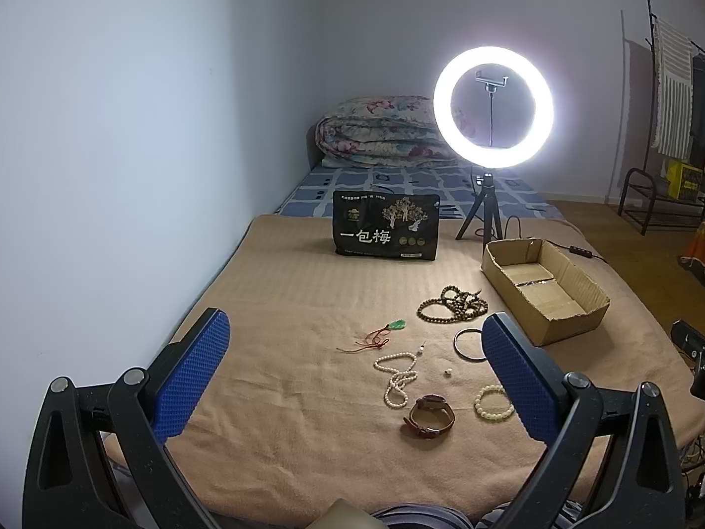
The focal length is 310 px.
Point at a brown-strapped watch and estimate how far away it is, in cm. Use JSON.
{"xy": [430, 402], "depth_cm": 34.0}
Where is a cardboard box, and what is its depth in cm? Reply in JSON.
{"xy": [554, 301], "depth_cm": 49.6}
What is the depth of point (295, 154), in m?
1.212
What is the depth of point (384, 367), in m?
0.415
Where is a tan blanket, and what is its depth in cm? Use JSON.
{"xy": [292, 429], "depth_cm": 32.3}
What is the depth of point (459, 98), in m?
0.577
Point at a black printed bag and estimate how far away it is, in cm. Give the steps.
Pixel: (372, 223)
Edge pixels: (332, 221), (437, 227)
Span in pixels = √((437 − 332)² + (227 − 221)²) = 105 px
Real span ≈ 23.5 cm
Depth = focal length × real span / span in pixels = 310 × 23.5 / 105 = 69.4 cm
